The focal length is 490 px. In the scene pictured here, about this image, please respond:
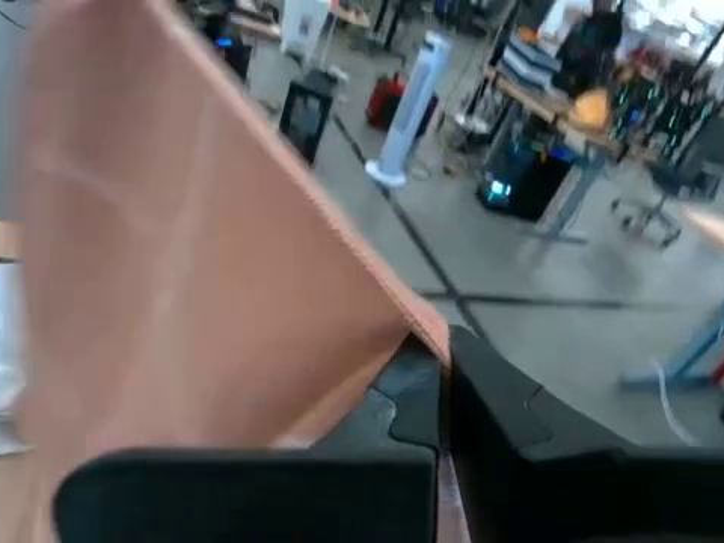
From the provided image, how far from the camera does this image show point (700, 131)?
145.02 inches

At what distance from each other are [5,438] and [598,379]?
7.679 ft

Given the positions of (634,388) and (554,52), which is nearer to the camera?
(634,388)

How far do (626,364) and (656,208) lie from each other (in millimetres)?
2716

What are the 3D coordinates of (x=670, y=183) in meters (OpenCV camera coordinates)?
(2.650, -0.757, 4.026)

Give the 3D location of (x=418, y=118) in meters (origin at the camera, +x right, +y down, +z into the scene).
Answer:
(0.357, -0.954, 3.026)

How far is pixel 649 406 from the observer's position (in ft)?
7.363

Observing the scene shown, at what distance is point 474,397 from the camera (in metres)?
0.072

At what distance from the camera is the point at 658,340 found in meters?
2.789

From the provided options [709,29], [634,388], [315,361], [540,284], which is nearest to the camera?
[315,361]

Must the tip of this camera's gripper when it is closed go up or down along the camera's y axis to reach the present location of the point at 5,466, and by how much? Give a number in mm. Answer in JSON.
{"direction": "down", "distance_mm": 173}

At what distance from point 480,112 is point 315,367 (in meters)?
4.409

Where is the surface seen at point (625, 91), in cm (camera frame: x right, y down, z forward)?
(180.5, -123.4, 322.8)

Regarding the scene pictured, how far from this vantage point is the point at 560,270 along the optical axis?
3.092 metres

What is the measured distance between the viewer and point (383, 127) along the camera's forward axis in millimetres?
3919

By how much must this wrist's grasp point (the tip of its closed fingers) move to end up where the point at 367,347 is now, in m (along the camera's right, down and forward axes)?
(-0.015, -0.001, 0.002)

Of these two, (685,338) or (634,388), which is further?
(685,338)

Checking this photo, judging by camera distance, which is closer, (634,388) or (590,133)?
(634,388)

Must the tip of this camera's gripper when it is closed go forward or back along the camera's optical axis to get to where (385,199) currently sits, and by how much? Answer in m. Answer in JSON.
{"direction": "forward", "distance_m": 2.898}

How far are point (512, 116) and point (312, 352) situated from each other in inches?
141.87

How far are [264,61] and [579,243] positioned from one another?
9.443 ft

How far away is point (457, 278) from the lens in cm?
257.5

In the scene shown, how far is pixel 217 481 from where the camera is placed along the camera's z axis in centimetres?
3.4

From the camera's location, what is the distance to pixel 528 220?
11.557 feet

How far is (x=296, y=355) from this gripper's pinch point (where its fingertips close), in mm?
34

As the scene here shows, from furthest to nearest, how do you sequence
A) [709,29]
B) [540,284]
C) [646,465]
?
[709,29] > [540,284] > [646,465]

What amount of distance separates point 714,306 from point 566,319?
173.6 cm
